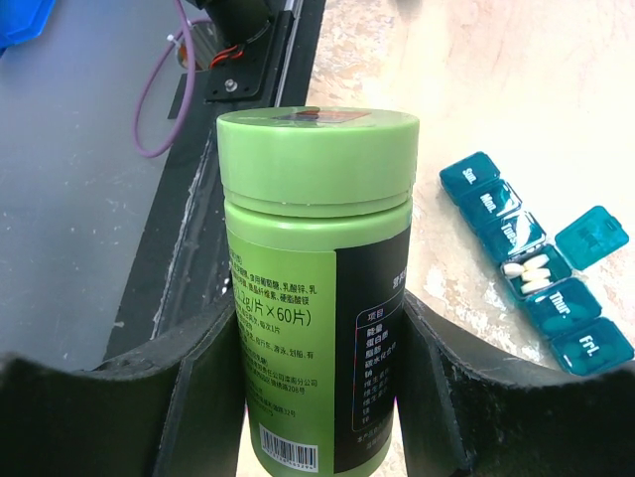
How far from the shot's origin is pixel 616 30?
1.078ft

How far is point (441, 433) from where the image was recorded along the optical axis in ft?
0.266

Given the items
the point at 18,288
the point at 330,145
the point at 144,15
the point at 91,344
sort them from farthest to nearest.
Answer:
1. the point at 144,15
2. the point at 18,288
3. the point at 91,344
4. the point at 330,145

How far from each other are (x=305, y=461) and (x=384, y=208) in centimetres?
7.5

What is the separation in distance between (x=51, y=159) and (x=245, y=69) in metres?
0.277

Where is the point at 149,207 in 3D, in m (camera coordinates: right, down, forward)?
(-0.185, -0.039, 0.408)

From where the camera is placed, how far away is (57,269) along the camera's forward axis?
416 mm

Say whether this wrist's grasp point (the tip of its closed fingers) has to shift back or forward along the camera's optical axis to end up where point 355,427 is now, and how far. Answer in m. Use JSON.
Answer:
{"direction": "back", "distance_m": 0.043}

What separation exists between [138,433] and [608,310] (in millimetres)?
298

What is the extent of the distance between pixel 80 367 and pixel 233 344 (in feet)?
1.111

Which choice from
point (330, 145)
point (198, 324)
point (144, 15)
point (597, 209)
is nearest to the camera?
point (330, 145)

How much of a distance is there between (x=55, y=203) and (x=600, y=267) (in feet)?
1.796

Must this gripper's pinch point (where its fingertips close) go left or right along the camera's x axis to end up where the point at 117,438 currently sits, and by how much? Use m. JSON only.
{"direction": "left", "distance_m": 0.028}

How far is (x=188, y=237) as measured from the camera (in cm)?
38.1

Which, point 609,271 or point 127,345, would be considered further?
point 127,345

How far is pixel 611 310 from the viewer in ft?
0.850

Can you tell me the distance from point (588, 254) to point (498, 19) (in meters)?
0.254

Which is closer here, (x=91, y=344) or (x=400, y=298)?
(x=400, y=298)

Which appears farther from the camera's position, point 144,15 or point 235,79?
point 144,15

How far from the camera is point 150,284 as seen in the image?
1.220 feet

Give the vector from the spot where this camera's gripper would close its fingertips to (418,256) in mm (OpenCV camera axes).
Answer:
(75, -8, 163)

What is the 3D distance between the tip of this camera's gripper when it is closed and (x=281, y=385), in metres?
0.054

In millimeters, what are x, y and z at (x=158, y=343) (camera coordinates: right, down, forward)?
(-38, 22, 88)

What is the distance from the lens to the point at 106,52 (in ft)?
1.754

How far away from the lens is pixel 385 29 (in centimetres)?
40.8

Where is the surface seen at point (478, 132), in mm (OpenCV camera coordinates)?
(132, -96, 334)

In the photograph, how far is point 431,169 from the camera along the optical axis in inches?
13.20
